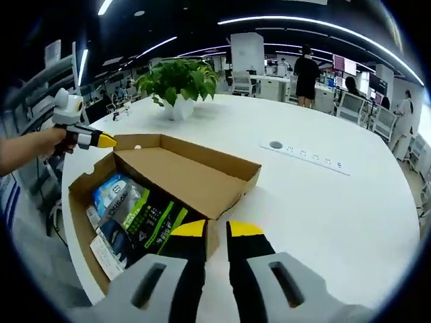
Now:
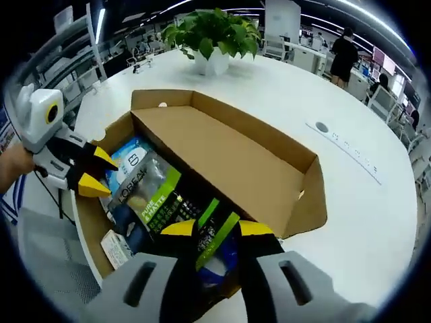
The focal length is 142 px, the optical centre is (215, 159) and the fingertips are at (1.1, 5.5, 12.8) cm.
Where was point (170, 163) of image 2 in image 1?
[144, 186]
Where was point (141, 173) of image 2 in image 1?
[123, 196]
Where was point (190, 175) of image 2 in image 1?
[156, 190]
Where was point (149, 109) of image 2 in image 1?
[127, 150]
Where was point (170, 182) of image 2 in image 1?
[144, 198]
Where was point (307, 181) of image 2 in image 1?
[249, 185]
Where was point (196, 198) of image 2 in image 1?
[160, 205]
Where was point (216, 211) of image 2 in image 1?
[172, 209]
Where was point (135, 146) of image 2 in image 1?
[118, 180]
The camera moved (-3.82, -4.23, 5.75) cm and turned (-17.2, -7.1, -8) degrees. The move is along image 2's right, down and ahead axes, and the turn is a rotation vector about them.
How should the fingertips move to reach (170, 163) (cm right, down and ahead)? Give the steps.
Match in image 1: (144, 186)
Lens distortion: too large to triangulate
Estimated depth ≈ 17.9 cm
Right of the camera ≈ -5.9 cm
Down from the camera ≈ 0.5 cm
Offset = (right, down, depth) − fingertips = (-5.9, 0.5, 17.9) − (1.1, 5.5, 12.8) = (-7.0, -5.0, 5.1) cm
Between the fingers? no
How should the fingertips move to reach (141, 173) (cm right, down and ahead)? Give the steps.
Match in image 1: (123, 196)
Lens distortion: too large to triangulate
Estimated depth ≈ 17.9 cm
Right of the camera ≈ -10.5 cm
Down from the camera ≈ 2.0 cm
Offset = (right, down, depth) − fingertips = (-10.5, 2.0, 17.9) − (1.1, 5.5, 12.8) = (-11.6, -3.5, 5.1) cm
Between the fingers? no
